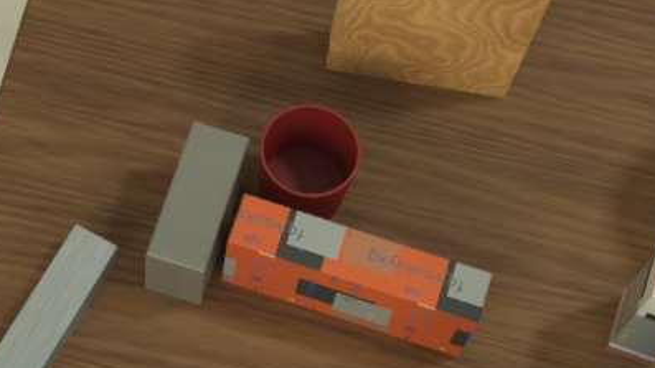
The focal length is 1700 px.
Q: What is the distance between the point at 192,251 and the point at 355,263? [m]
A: 0.06
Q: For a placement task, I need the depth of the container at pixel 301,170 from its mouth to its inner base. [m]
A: 0.04
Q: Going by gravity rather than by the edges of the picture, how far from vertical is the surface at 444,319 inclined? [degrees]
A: 1
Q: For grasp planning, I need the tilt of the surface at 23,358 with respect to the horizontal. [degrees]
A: 0
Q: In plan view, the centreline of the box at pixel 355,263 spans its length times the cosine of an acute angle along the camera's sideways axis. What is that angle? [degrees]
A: 17
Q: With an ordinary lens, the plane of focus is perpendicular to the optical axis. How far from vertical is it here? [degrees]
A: 66
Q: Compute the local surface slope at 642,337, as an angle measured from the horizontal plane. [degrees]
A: 90
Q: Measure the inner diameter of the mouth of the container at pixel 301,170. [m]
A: 0.04
